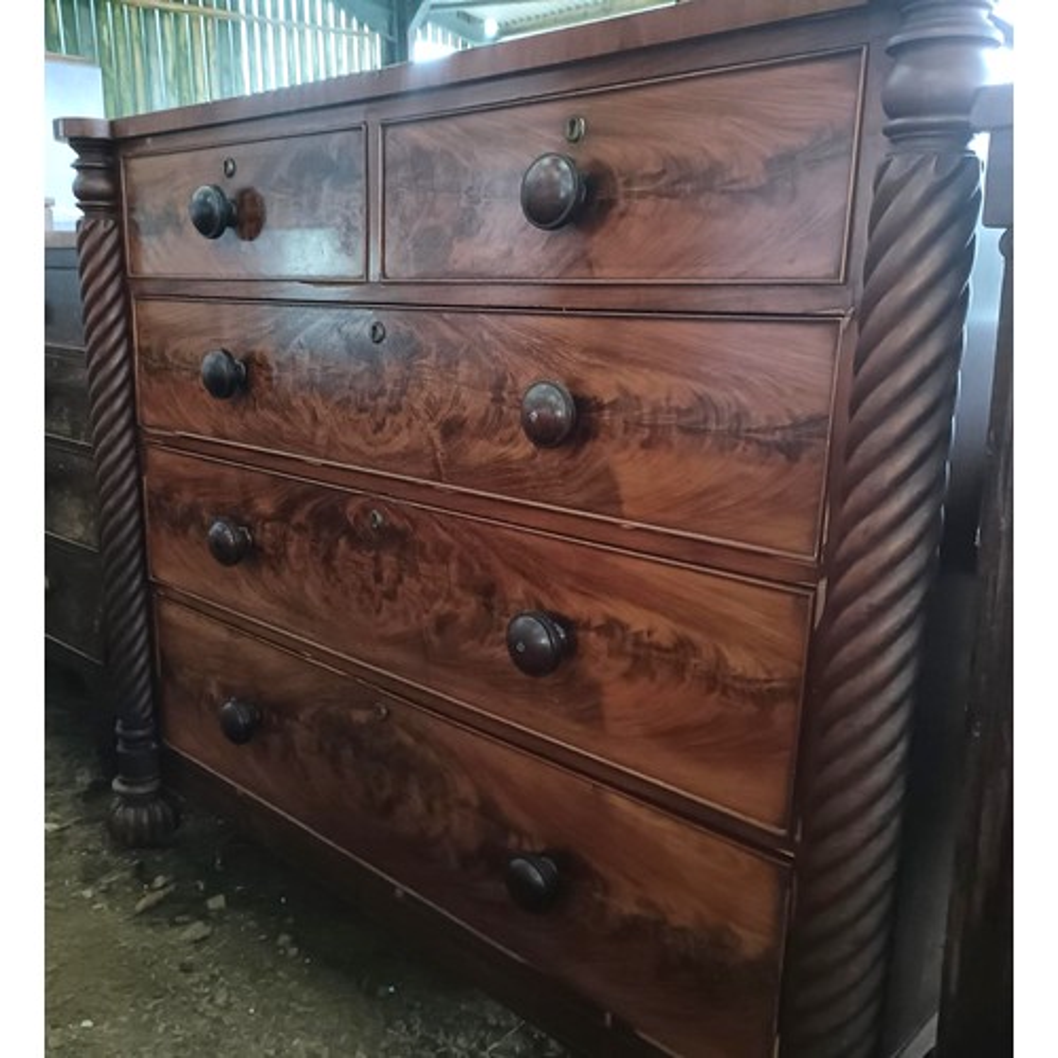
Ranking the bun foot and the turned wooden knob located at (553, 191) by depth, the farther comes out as the bun foot.
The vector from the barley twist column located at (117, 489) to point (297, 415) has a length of 0.4 m.
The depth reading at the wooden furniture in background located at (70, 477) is 2.5 m.
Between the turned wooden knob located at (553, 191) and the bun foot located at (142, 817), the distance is 1.3 m.
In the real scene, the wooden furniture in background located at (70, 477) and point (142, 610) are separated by 0.4 m, point to point.
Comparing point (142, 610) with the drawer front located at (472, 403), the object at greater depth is point (142, 610).
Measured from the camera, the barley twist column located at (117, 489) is 2.3 m away.
